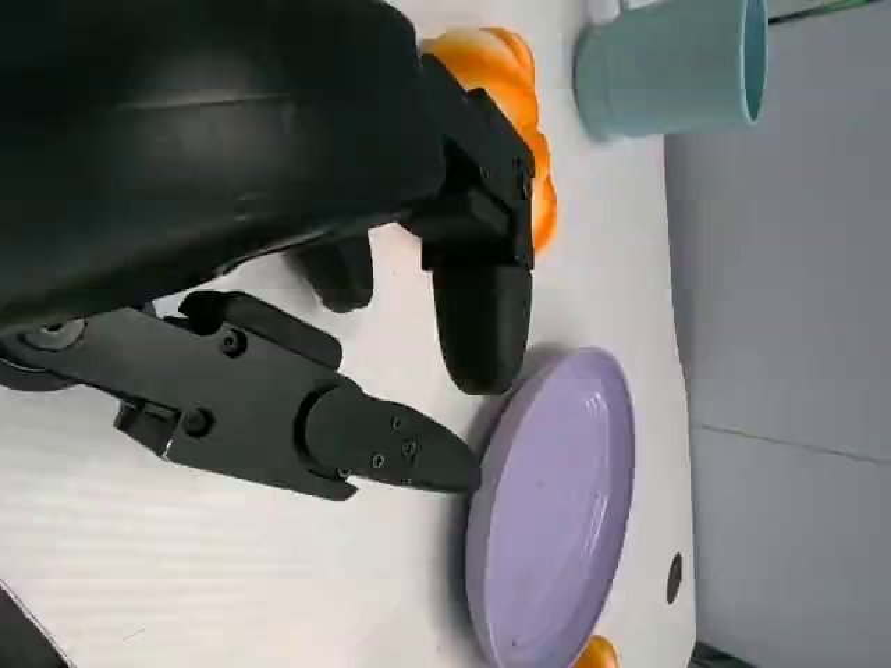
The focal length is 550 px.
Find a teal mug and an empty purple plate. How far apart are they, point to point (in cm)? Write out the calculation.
Teal mug: pixel (675, 63), depth: about 27.1 cm
Empty purple plate: pixel (557, 517), depth: about 34.5 cm
Gap across the image: about 25.5 cm
Depth gap = 34.5 - 27.1 = 7.4 cm
Total distance = sqrt(gap across the image^2 + depth gap^2) = sqrt(25.5^2 + 7.4^2) = 26.6 cm
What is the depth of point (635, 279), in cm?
43.1
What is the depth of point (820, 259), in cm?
44.5
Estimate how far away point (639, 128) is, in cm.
31.2
